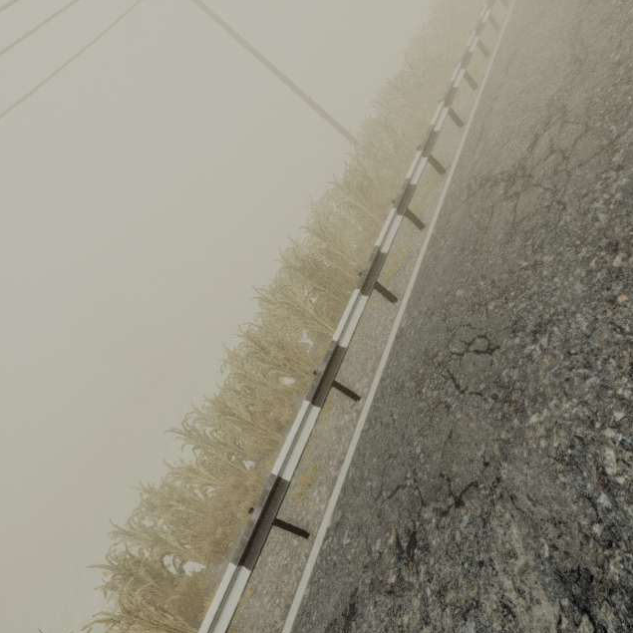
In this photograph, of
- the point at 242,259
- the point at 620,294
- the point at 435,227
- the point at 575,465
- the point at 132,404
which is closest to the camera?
the point at 575,465

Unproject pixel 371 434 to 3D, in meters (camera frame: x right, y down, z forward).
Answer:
(0.73, 1.56, 4.23)

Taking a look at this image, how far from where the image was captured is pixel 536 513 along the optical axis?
88.4 inches

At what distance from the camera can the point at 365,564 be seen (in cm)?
315

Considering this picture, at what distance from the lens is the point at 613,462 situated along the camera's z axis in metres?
2.08

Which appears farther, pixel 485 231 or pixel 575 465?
pixel 485 231

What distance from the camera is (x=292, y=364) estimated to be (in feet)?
22.5

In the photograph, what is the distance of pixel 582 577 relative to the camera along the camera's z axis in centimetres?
189

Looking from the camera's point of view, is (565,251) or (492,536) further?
(565,251)

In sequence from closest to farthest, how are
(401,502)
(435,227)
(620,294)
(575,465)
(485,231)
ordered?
(575,465) < (620,294) < (401,502) < (485,231) < (435,227)

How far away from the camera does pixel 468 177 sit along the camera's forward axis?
20.3 feet

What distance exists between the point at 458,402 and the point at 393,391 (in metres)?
1.11

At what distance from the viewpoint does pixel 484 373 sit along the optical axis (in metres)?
3.28

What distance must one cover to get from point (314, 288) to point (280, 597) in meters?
5.54

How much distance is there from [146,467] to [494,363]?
970 inches

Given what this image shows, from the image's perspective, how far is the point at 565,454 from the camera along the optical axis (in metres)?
2.31

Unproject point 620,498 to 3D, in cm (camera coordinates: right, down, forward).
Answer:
(187, 112, 195)

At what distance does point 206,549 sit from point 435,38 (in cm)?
1942

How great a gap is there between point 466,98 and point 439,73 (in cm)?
368

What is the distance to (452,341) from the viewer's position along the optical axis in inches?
155

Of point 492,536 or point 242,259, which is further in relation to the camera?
point 242,259
